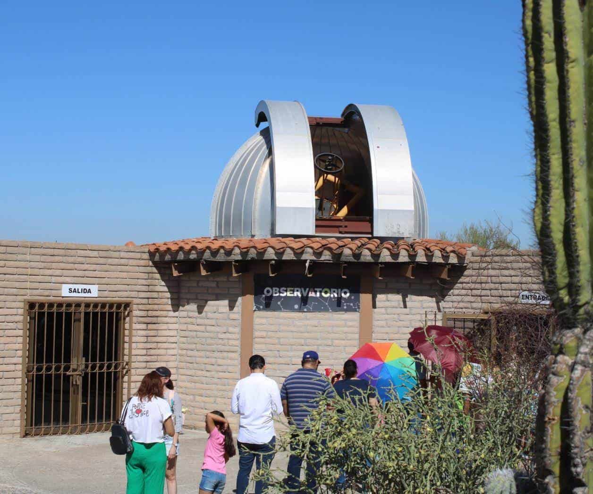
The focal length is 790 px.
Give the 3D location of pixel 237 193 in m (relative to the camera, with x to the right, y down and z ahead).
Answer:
(-1.04, -0.96, 13.89)

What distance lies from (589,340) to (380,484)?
1.96 m

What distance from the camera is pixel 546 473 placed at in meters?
4.62

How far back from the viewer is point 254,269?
41.5 ft

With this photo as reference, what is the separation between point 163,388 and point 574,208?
14.0 feet

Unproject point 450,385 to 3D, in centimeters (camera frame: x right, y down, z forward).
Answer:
(122, 110, 622)

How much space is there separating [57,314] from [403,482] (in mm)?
8986

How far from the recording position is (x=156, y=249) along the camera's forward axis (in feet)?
43.9

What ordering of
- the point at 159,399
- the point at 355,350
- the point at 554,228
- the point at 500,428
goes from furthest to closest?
1. the point at 355,350
2. the point at 159,399
3. the point at 500,428
4. the point at 554,228

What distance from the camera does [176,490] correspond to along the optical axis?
879 cm

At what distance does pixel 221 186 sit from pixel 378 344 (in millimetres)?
5715

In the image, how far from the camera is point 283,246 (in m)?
12.0

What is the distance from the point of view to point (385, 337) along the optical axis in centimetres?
1280

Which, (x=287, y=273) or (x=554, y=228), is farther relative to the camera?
(x=287, y=273)

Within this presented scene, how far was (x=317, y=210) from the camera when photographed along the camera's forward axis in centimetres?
1510

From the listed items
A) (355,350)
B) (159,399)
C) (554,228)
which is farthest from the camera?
(355,350)

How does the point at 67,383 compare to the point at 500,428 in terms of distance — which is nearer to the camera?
the point at 500,428

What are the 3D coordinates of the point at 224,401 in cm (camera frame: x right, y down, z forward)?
(-118, 252, 1281)

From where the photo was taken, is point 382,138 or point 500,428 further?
point 382,138

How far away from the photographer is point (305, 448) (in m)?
6.03

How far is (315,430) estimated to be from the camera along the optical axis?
591cm

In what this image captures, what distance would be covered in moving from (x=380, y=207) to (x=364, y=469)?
7780 mm

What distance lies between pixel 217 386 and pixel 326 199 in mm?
4277
